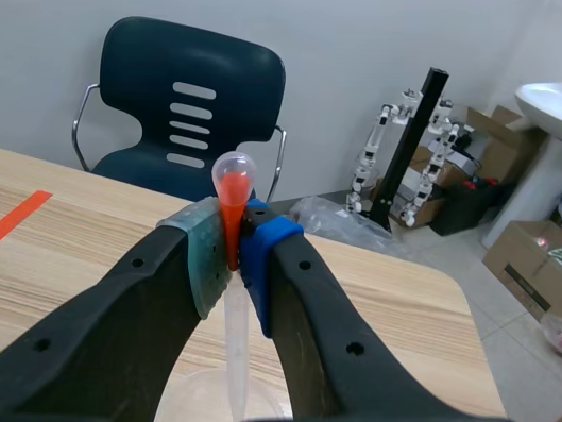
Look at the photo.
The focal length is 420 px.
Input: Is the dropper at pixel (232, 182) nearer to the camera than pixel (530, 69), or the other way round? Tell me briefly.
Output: Should be the dropper at pixel (232, 182).
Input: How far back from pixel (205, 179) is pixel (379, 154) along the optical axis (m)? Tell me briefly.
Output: Just about 0.65 meters.
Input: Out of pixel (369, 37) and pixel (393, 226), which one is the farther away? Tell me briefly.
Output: Farther: pixel (393, 226)
